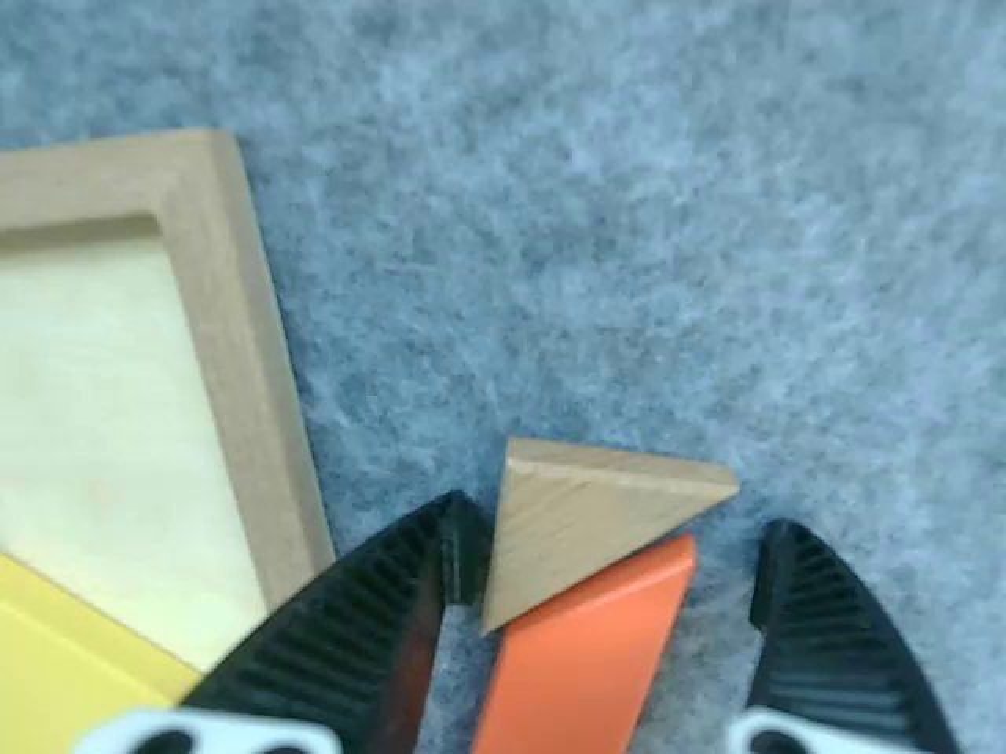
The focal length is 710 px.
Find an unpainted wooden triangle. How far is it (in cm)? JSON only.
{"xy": [590, 511], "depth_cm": 10.4}
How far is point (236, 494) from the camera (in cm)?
10.9
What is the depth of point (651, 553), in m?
0.111
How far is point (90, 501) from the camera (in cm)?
11.8
